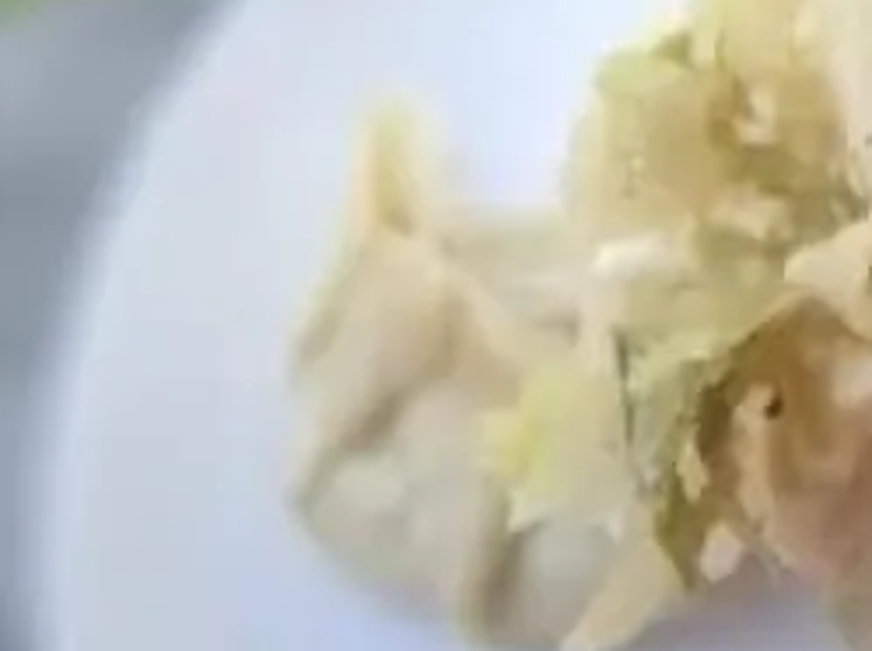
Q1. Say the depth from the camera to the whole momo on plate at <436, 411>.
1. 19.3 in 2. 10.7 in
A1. 1. 19.3 in

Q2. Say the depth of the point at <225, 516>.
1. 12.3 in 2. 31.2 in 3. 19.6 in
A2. 3. 19.6 in

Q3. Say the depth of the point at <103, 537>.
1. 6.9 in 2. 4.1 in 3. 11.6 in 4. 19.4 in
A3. 4. 19.4 in

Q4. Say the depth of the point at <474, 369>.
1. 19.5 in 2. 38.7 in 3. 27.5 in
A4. 1. 19.5 in

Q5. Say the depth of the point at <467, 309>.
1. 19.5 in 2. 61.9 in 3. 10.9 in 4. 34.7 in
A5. 1. 19.5 in

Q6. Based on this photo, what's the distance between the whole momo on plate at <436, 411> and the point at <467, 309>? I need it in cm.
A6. 1.0 cm

